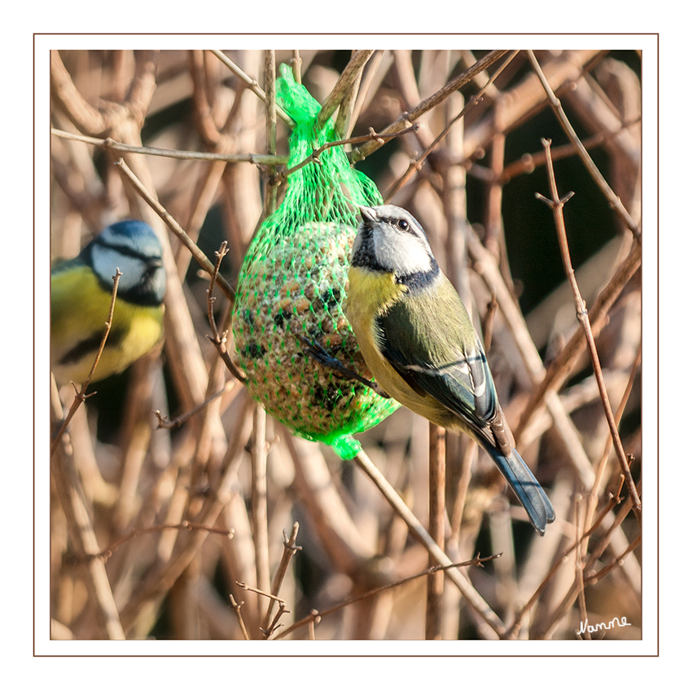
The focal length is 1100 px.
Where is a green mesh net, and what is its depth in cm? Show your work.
Location: (307, 292)
Opposite edges: (284, 64), (310, 439)
Size in pixels = √((310 − 284)² + (439 − 64)²) = 376 px
Actual size ≈ 11.9 cm
Distance from the camera = focal length × actual size ÷ size in pixels = 1100 × 11.9 ÷ 376 = 34.8 cm
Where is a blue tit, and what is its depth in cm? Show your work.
Location: (429, 345)
Opposite edges: (361, 208), (541, 533)
Size in pixels = √((541 − 361)² + (533 − 208)²) = 372 px
Actual size ≈ 11.6 cm
Distance from the camera = focal length × actual size ÷ size in pixels = 1100 × 11.6 ÷ 372 = 34.3 cm
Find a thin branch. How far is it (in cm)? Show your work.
Location: (585, 325)
Opposite edges: (543, 139), (641, 524)
Size in pixels = √((641 − 543)² + (524 − 139)²) = 397 px
Actual size ≈ 12.1 cm
Distance from the camera = focal length × actual size ÷ size in pixels = 1100 × 12.1 ÷ 397 = 33.5 cm
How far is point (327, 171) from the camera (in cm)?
35.7
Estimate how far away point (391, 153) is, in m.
0.466
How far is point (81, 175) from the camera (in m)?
0.428
